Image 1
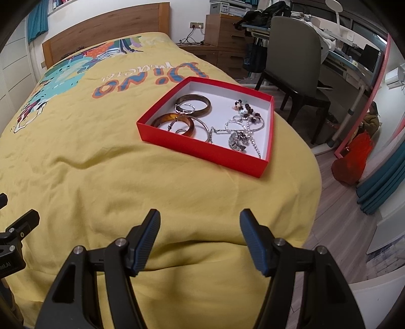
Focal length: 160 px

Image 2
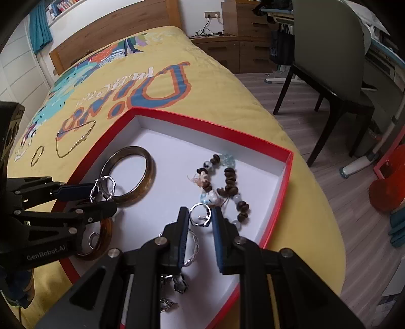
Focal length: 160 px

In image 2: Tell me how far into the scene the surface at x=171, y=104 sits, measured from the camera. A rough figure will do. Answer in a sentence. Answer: From the lens, the surface at x=171, y=104 is about 24 cm away.
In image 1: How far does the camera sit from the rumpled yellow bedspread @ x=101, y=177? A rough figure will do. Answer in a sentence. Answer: The rumpled yellow bedspread @ x=101, y=177 appears at a camera distance of 19 cm.
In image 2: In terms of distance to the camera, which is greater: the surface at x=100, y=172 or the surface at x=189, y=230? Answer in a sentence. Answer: For the surface at x=100, y=172 versus the surface at x=189, y=230, the deeper object is the surface at x=100, y=172.
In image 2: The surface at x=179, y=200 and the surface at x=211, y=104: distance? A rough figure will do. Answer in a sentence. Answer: A string stretched from the surface at x=179, y=200 to the surface at x=211, y=104 would measure 16 cm.
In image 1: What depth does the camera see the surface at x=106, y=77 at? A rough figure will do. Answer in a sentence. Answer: The surface at x=106, y=77 is at a depth of 44 cm.
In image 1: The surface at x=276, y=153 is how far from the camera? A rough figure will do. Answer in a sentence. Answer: The surface at x=276, y=153 has a depth from the camera of 24 cm.
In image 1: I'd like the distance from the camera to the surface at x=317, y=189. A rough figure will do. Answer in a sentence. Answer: The surface at x=317, y=189 has a depth from the camera of 23 cm.
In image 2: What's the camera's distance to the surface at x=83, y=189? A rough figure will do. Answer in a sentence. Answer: The estimated depth of the surface at x=83, y=189 from the camera is 14 cm.
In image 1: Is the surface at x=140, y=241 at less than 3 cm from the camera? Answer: No.
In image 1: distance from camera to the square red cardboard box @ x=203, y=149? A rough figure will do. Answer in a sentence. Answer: The square red cardboard box @ x=203, y=149 lies at roughly 21 cm from the camera.
